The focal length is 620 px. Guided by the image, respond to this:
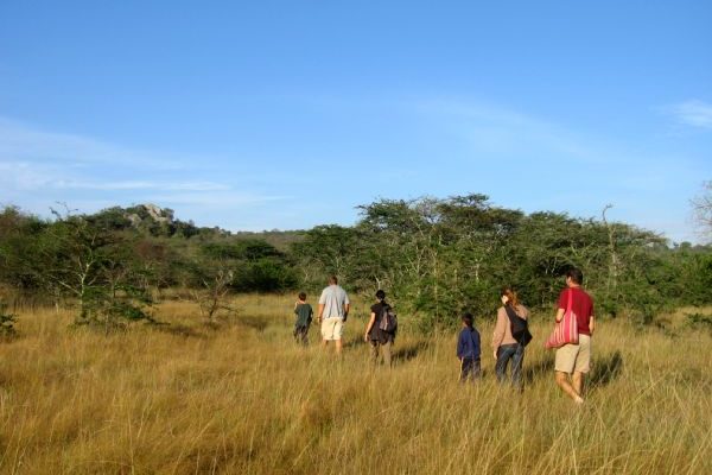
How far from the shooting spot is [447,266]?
1470 centimetres

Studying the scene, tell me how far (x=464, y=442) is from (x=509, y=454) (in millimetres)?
323

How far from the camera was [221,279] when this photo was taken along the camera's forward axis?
52.5 feet

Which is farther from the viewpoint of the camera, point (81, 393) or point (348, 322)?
point (348, 322)

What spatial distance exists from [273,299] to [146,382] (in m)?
24.6

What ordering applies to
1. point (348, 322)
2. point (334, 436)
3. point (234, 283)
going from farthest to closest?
point (234, 283)
point (348, 322)
point (334, 436)

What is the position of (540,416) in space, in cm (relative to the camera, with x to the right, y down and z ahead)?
(159, 154, 535)

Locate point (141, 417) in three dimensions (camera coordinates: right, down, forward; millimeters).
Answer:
(-1688, 1417, 4895)

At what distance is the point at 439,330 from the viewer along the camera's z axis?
13.8m

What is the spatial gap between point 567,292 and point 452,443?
3244mm

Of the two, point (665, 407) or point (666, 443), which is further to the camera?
point (665, 407)

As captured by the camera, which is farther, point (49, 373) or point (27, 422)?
point (49, 373)

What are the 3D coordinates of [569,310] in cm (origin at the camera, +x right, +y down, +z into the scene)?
(240, 82, 701)

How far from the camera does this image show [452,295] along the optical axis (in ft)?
46.7

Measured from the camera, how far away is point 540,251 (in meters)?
19.9

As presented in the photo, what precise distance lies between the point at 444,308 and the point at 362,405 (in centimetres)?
842

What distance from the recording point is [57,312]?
14773 millimetres

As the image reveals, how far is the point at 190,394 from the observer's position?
6035 mm

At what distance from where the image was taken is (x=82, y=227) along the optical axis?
1324 centimetres

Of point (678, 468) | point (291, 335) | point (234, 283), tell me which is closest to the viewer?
point (678, 468)

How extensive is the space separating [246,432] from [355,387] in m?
1.71

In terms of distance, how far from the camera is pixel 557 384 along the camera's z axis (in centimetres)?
722

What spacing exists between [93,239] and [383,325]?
6970mm
